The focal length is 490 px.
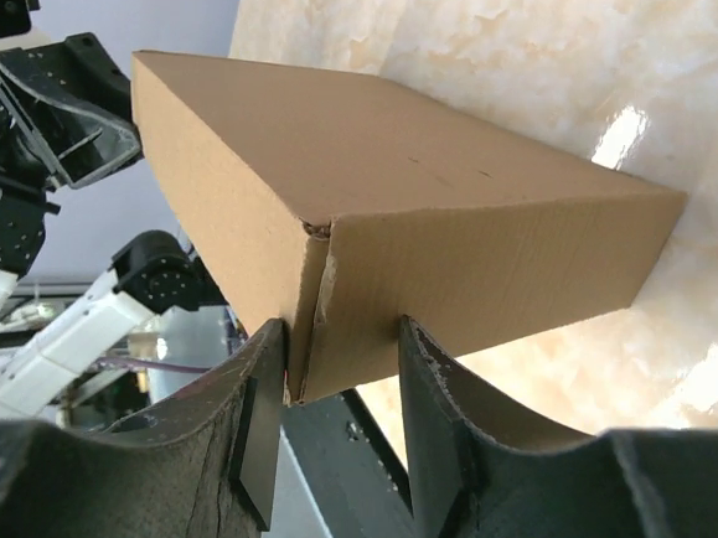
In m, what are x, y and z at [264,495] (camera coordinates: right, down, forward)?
(-0.019, 0.045, 0.096)

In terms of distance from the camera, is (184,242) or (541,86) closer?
(541,86)

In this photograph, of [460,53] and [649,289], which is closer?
[649,289]

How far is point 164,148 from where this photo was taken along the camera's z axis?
10.06 inches

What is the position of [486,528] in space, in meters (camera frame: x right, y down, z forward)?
(0.016, 0.033, 0.061)

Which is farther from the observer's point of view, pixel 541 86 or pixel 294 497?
pixel 294 497

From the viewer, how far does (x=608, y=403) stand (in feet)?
0.819

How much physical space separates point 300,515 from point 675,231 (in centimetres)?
44.4

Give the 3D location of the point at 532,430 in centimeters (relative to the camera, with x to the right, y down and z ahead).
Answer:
(2.5, 2.4, 7.1)

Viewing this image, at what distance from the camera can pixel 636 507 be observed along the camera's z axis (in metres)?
0.033

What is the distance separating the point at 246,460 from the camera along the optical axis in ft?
0.258

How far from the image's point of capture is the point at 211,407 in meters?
0.082

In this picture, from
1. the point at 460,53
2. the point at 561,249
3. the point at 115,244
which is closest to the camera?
the point at 561,249

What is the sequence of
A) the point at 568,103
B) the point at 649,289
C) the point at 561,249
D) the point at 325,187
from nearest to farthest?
1. the point at 325,187
2. the point at 561,249
3. the point at 649,289
4. the point at 568,103

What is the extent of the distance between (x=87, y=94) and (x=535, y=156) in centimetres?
33.2

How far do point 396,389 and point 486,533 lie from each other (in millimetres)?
333

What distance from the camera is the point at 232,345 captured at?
0.647m

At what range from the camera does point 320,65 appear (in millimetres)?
478

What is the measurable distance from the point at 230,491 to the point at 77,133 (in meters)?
0.346

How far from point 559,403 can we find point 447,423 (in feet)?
0.740

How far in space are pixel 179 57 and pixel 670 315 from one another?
30.8 cm

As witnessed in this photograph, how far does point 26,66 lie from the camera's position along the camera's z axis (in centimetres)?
32.6

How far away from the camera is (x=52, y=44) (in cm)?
35.5
